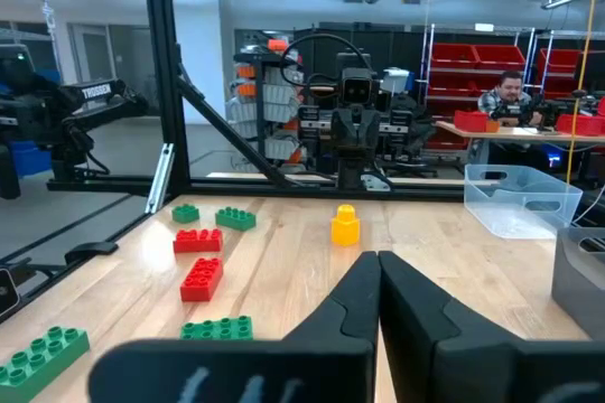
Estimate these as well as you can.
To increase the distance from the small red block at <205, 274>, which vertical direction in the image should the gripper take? up
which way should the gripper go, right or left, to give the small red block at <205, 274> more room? right
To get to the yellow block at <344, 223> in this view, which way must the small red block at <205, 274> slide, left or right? right
